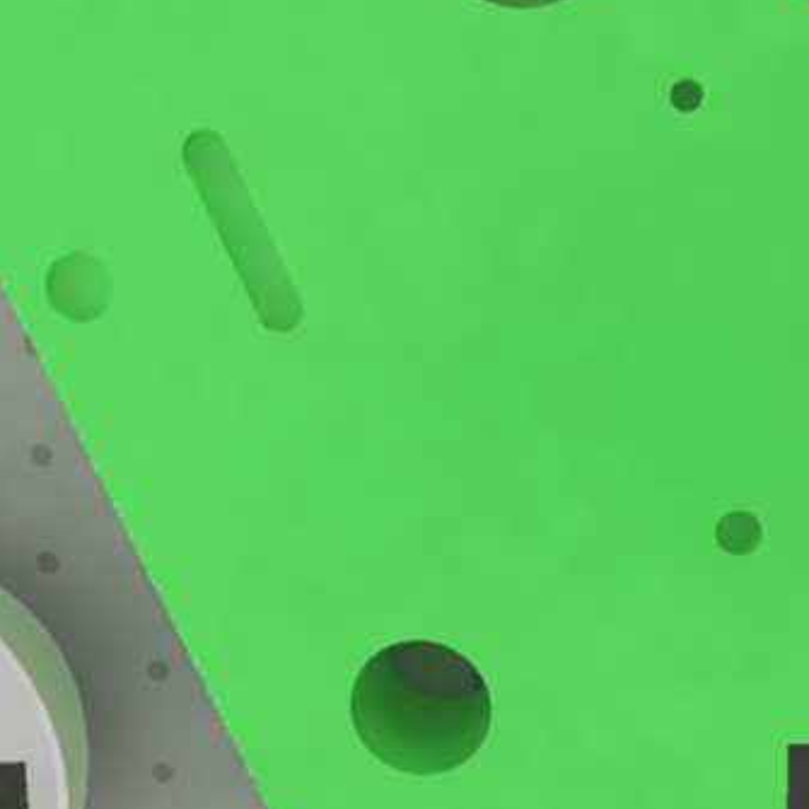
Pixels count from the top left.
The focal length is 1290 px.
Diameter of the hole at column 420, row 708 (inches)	1
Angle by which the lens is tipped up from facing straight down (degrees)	11
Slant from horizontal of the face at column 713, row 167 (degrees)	0
